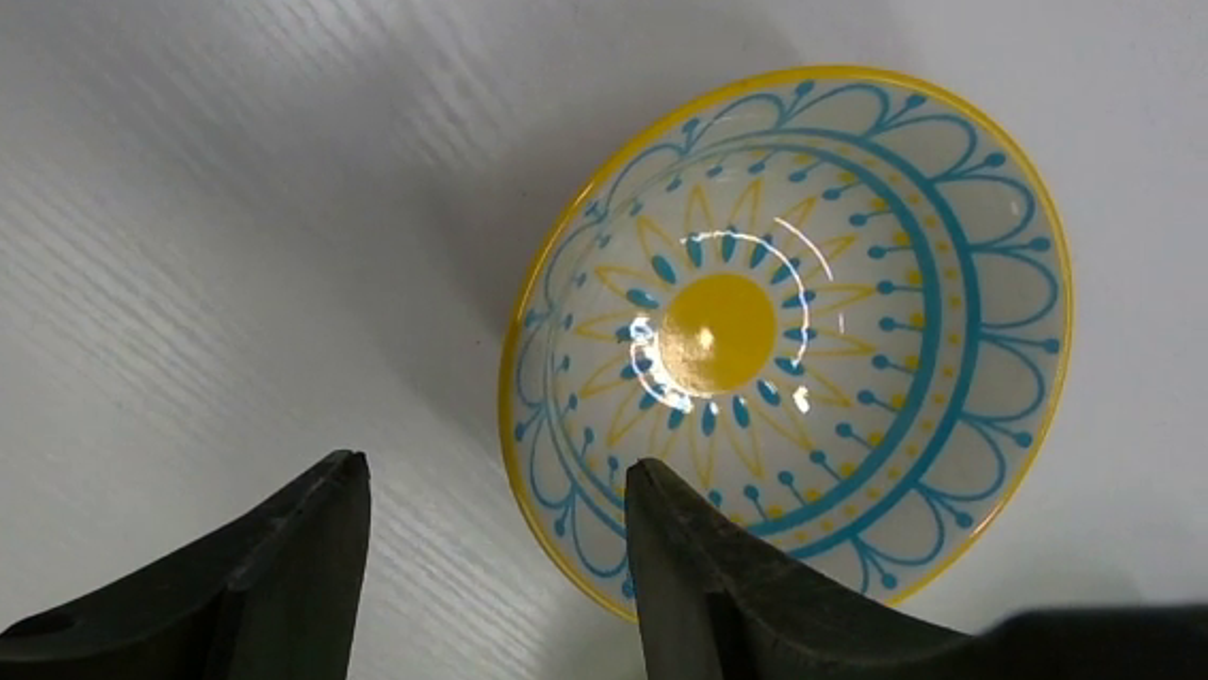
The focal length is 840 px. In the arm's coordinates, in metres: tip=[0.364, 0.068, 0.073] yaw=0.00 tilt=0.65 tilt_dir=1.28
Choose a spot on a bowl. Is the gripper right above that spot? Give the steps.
Bowl: pixel (797, 299)
Going straight down, the gripper lands at: (456, 380)
Offset right in the picture ≈ 0.086 m
Offset up in the picture ≈ 0.018 m
Picture right, in the arm's axes = (cos(yaw), sin(yaw)) = (cos(0.00), sin(0.00)) = (1.000, 0.000)
Picture up, in the arm's axes = (-sin(yaw), cos(yaw)) = (0.000, 1.000)
Move = offset right · picture right + offset up · picture up = 0.086 · (1.000, 0.000) + 0.018 · (0.000, 1.000) = (0.086, 0.018) m
Target = tip + move = (0.364, 0.068) + (0.086, 0.018) = (0.450, 0.086) m
Distance to move = √(0.086² + 0.018²) = 0.088 m
Lined up (within 0.02 m)? 0.088 ≥ 0.02, so no
